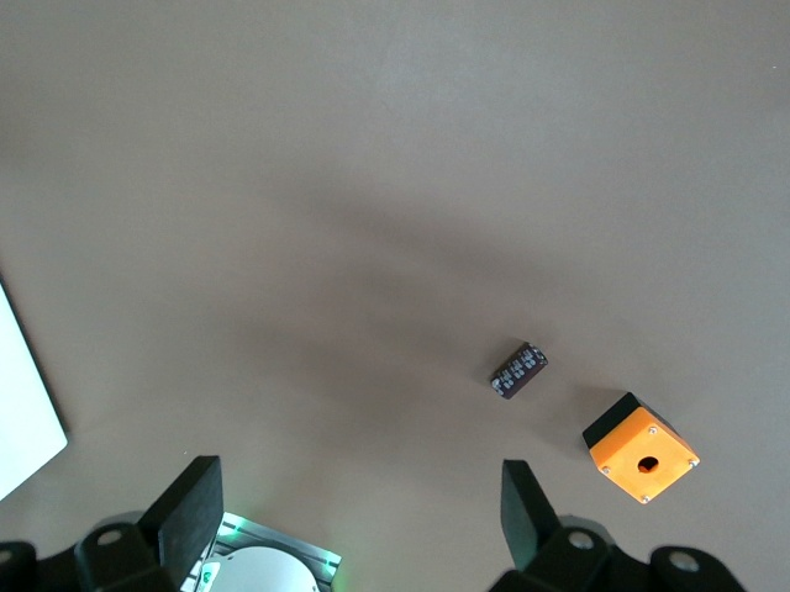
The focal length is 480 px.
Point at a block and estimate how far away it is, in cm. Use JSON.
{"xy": [635, 447], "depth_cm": 48.8}
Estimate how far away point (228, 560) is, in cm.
63.8
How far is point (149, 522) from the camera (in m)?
0.114
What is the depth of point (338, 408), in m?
0.575
